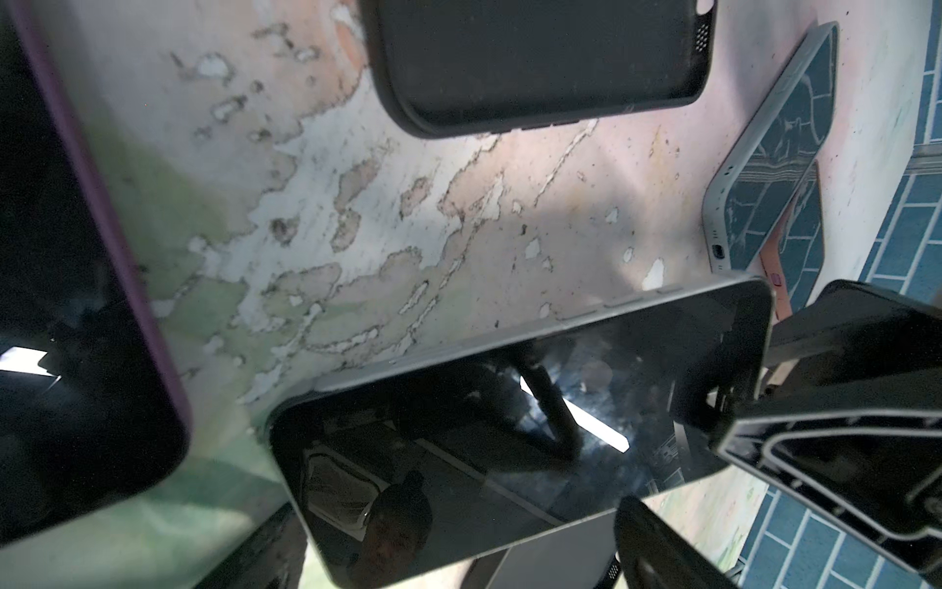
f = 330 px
### What left-right shift would put the TCP in line with the phone at x=753, y=185 in inches? Reply in plain English.
6.7 in right.

### What left-right shift would put the TCP in line with the black case at x=479, y=66 in inches? Reply in plain English.
0.3 in right.

### Where along the depth axis is the black case at x=479, y=66, counting from the camera in inches? Reply in plain English.
It's 3.5 in away.

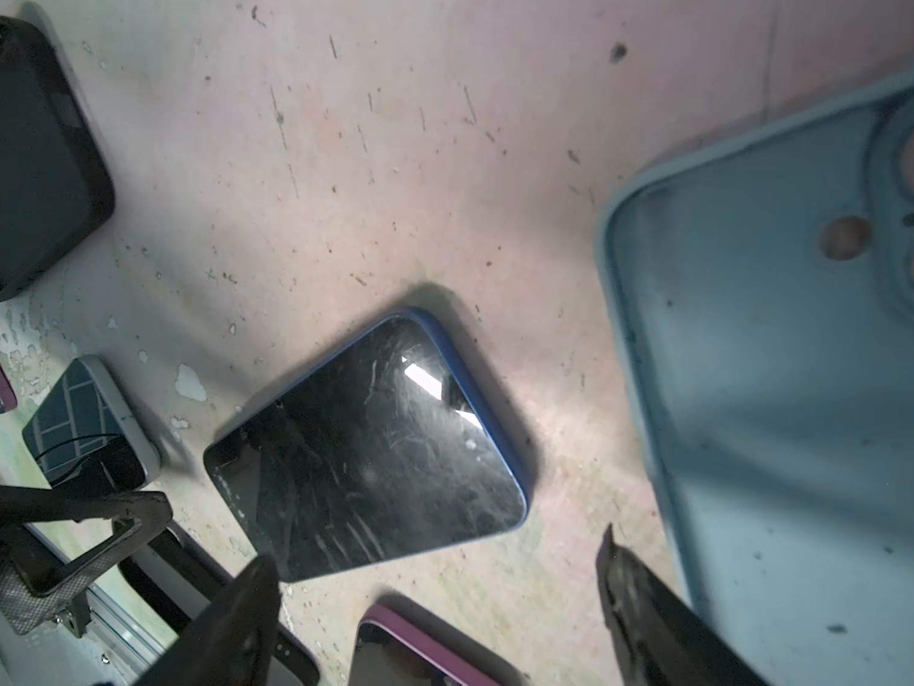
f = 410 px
### What left-right shift would put the TCP in line with the phone at x=371, y=469 in inches? Reply in plain English.
0.8 in left.

### Where along the depth axis is the phone at x=371, y=469, counting from the camera in inches? Reply in plain English.
It's 5.7 in away.

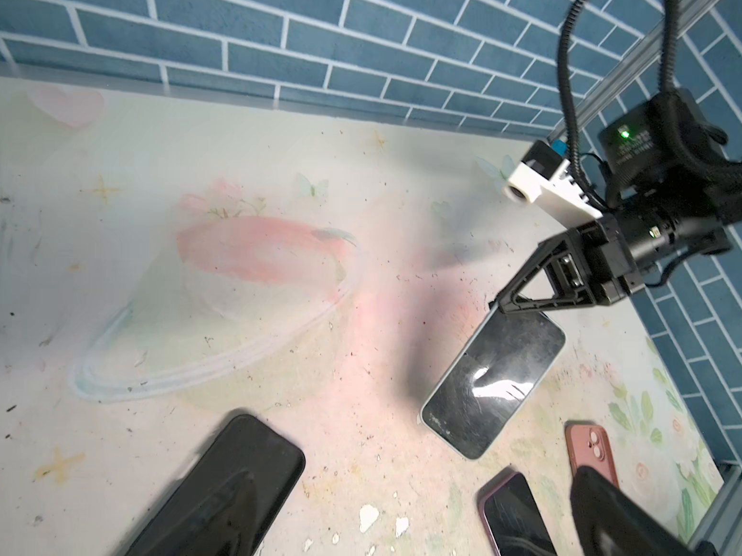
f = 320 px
### What left-right shift would put the TCP in line with the phone at x=512, y=350 in inches? Reply in plain English.
3.7 in right.

### Where along the depth axis is the phone at x=512, y=350, counting from the camera in inches? Reply in plain English.
It's 11.7 in away.

